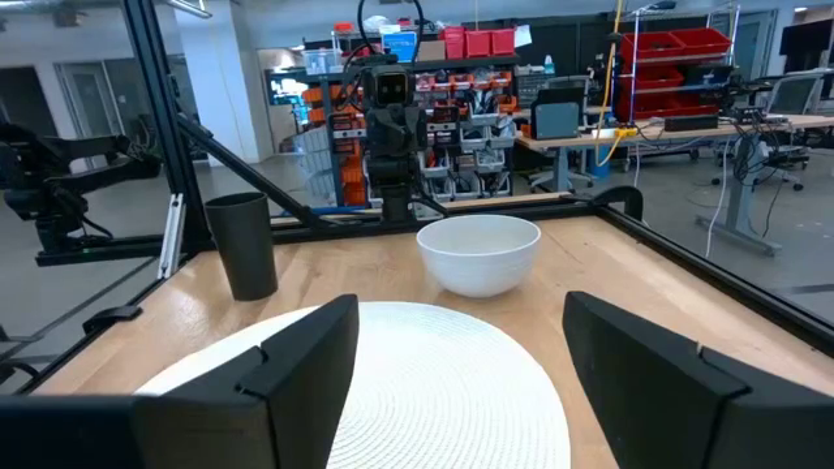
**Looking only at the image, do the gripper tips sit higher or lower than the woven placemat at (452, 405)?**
higher

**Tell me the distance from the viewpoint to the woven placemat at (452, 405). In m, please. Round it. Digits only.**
0.33

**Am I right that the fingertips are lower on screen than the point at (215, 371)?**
no

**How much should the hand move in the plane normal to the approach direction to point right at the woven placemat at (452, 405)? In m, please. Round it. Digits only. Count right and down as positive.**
(0.02, 0.19)

